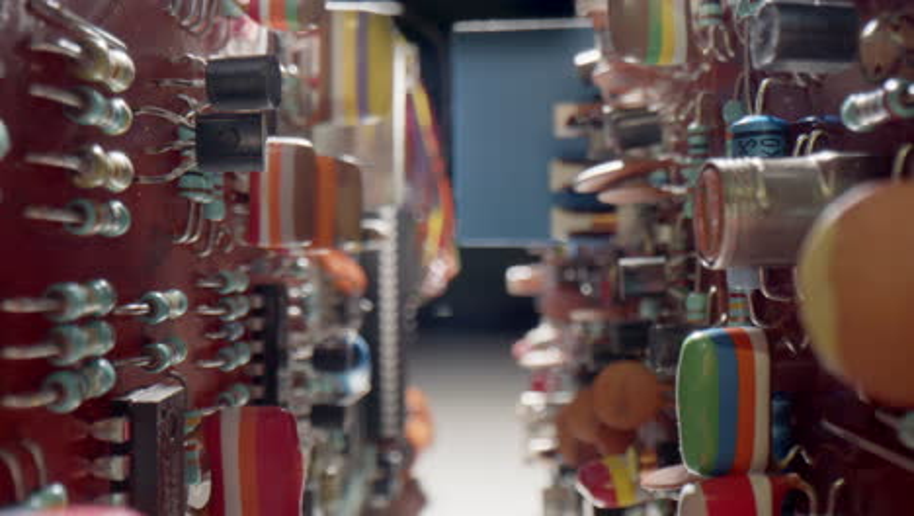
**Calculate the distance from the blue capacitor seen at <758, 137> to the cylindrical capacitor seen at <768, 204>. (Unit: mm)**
approx. 12 millimeters

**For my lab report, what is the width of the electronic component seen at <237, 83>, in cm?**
approx. 0.4 centimeters

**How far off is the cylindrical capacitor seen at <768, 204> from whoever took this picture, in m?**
approx. 0.105 meters

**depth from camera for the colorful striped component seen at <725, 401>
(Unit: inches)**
approx. 4.5 inches

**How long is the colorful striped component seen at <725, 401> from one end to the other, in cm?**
approx. 1.1 centimeters

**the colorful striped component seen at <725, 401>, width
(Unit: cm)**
approx. 0.7 centimeters

